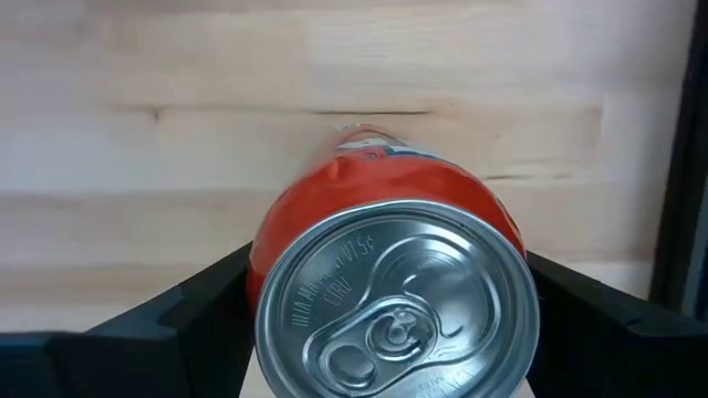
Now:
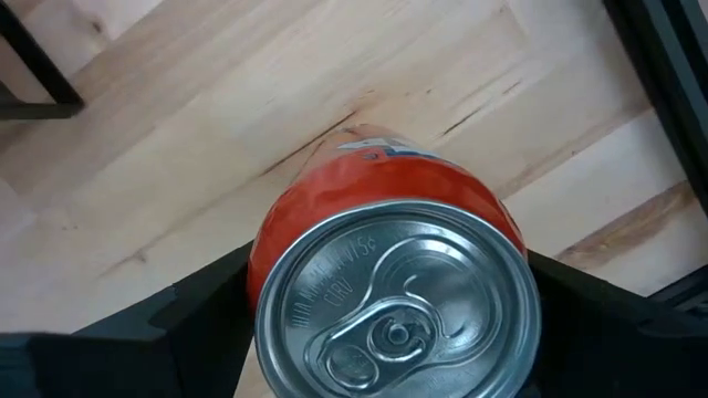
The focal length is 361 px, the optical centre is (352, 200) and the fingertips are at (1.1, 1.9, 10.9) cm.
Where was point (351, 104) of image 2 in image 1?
[425, 104]
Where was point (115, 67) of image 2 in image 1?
out of view
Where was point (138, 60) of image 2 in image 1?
out of view
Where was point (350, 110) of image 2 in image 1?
[423, 108]
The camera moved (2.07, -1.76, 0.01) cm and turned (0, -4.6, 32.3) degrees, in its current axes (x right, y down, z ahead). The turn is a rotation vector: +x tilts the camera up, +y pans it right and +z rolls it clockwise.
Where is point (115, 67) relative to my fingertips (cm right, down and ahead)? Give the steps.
Match in image 1: out of view, so can't triangulate
Depth by eye: about 17.6 cm
Right of the camera: about -11.7 cm
Down from the camera: about -6.6 cm
From the fingertips = (right, down, depth) - fingertips = (-11.7, -6.6, 17.6) - (1.1, 1.9, 10.9) = (-12.8, -8.5, 6.7) cm
Between the fingers? no
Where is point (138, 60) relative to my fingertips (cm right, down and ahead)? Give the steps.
Match in image 1: out of view, so can't triangulate
Depth by eye: about 17.6 cm
Right of the camera: about -10.6 cm
Down from the camera: about -6.9 cm
From the fingertips = (right, down, depth) - fingertips = (-10.6, -6.9, 17.6) - (1.1, 1.9, 10.9) = (-11.7, -8.8, 6.7) cm
Between the fingers? no
